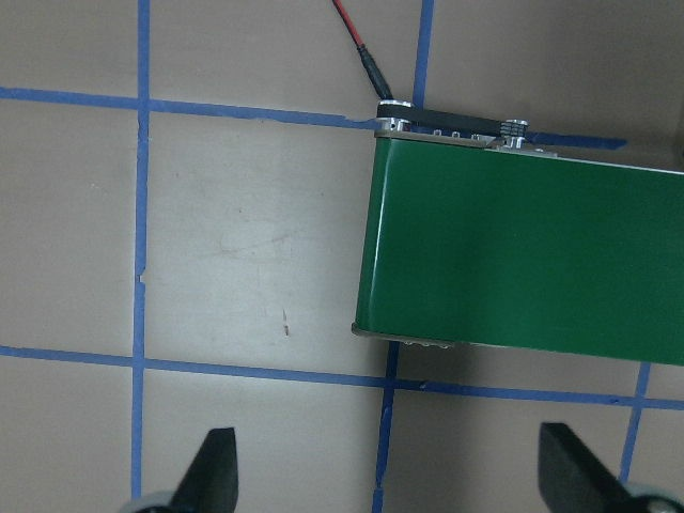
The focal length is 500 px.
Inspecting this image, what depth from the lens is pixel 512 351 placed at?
46.9 cm

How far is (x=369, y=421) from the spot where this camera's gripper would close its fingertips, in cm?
33.7

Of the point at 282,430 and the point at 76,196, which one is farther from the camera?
the point at 282,430

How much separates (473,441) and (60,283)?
421mm

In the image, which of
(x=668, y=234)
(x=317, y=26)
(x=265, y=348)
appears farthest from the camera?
(x=265, y=348)

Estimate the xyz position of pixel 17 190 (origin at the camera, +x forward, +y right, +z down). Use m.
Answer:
(0.444, -0.294, -0.061)

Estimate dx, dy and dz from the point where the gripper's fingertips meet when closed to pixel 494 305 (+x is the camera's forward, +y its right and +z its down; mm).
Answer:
(226, 104, -21)

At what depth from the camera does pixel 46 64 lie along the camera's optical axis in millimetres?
426

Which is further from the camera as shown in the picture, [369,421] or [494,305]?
[369,421]

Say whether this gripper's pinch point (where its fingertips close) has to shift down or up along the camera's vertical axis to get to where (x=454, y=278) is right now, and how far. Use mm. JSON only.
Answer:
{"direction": "up", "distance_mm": 42}

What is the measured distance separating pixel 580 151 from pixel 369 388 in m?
0.290

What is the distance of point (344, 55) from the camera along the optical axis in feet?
1.392

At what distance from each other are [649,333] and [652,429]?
0.498ft

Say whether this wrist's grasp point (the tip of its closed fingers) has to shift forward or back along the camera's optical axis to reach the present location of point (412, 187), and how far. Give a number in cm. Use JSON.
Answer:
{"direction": "forward", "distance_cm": 21.3}

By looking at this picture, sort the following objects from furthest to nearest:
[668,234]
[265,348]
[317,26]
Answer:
[265,348]
[317,26]
[668,234]

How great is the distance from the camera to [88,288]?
46.0 centimetres

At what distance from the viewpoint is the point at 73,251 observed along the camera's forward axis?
0.454 meters

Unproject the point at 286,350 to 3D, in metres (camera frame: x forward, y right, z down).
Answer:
(0.470, -0.055, 0.087)

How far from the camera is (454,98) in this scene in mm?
430

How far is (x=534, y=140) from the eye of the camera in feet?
1.430

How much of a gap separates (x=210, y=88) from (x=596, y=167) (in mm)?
321

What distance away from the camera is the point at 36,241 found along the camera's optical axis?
1.484 ft

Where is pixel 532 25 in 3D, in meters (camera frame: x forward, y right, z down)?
(0.420, 0.159, -0.198)

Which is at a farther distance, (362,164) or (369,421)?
(369,421)

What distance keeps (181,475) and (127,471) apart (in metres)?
0.053

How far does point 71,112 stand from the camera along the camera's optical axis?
0.433 m
